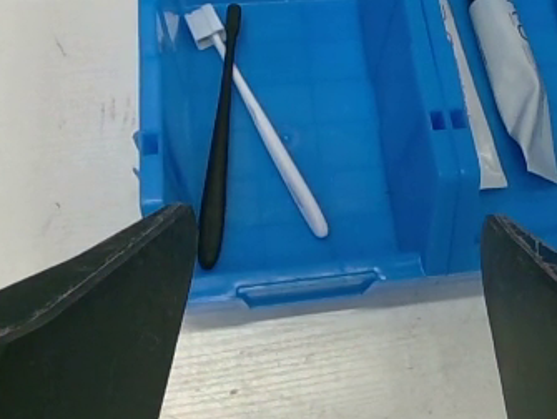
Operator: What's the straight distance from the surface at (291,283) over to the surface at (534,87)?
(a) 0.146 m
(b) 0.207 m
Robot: (b) 0.207 m
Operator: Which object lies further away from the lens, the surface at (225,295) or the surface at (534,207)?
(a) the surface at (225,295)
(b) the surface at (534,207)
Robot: (b) the surface at (534,207)
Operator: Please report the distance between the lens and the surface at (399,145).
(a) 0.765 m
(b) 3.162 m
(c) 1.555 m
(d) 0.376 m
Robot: (d) 0.376 m
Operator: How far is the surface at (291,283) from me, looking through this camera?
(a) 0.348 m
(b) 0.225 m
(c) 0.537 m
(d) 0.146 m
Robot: (a) 0.348 m
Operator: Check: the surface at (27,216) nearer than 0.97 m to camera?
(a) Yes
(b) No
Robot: (a) Yes
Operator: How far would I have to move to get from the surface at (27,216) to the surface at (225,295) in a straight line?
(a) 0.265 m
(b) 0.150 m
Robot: (b) 0.150 m
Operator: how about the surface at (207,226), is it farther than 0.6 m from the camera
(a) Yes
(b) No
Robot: (b) No
